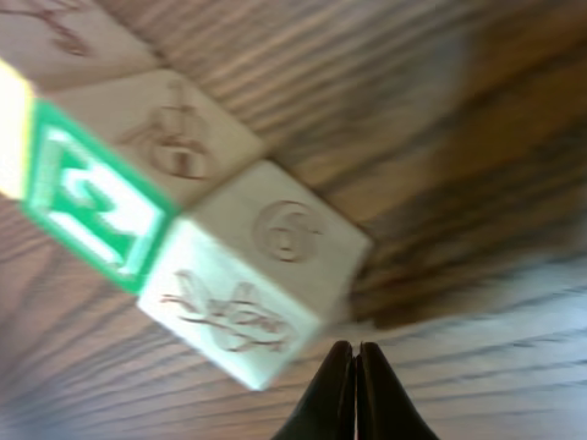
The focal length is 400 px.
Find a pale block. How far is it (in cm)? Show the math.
Location: (263, 251)
Endpoints: (182, 218), (324, 324)
Size in pixels = sqrt((324 - 182)**2 + (324 - 218)**2) = 177 px
Real size ~ 3.0 cm
Distance from the camera = focal length * real size / size in pixels = 400 * 3.0 / 177 = 6.8 cm
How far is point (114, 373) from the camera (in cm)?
16.6
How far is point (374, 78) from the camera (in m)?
0.075
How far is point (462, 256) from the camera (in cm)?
8.7
